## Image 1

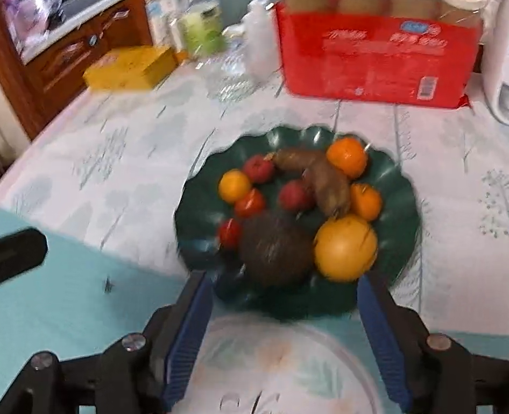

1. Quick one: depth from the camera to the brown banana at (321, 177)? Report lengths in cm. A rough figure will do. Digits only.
29
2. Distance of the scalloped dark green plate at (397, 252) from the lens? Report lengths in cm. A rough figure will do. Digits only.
27
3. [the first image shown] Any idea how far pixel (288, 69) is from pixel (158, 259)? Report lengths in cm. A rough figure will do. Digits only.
32
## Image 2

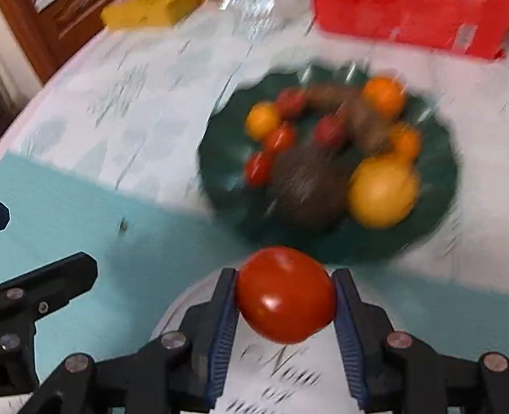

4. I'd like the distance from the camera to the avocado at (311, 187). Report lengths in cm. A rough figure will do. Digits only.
23
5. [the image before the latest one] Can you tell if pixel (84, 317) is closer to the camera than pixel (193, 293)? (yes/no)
no
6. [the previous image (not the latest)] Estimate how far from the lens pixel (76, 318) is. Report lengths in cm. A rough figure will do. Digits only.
29
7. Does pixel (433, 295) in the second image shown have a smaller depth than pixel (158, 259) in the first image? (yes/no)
yes
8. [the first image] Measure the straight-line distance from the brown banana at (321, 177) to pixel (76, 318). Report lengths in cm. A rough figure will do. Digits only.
29
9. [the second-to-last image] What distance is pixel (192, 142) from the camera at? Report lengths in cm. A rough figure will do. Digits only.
44
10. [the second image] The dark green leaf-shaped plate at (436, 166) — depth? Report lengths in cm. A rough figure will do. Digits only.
26
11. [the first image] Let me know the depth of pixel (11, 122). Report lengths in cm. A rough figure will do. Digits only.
115
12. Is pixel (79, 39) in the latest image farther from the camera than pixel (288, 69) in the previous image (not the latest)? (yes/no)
yes
